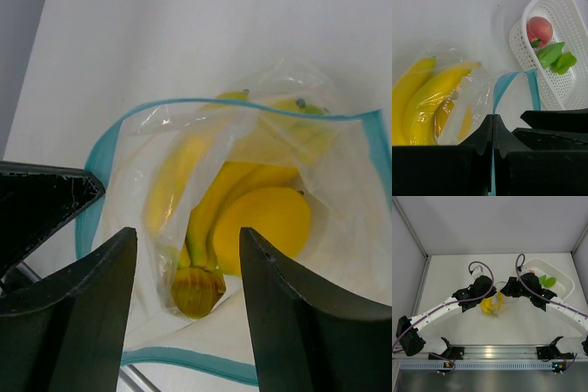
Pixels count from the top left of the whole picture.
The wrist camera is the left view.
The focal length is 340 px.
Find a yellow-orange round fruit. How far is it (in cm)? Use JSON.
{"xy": [264, 225], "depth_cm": 26.2}
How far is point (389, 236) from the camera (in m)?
0.270
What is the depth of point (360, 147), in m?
0.286
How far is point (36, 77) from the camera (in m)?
0.580
